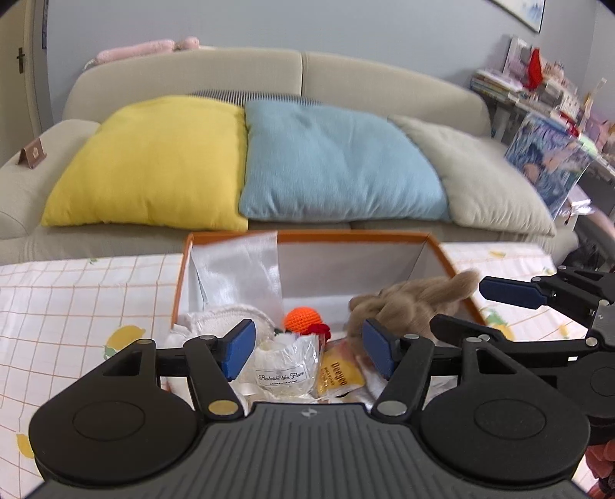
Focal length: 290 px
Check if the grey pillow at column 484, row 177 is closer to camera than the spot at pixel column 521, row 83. yes
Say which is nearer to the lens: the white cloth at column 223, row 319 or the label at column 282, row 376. The label.
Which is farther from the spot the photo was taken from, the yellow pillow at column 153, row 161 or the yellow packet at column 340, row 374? The yellow pillow is further.
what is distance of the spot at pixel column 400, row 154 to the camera The depth is 54.2cm.
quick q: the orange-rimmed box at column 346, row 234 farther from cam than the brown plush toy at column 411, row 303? yes
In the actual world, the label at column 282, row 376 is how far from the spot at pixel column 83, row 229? About 48.0cm.
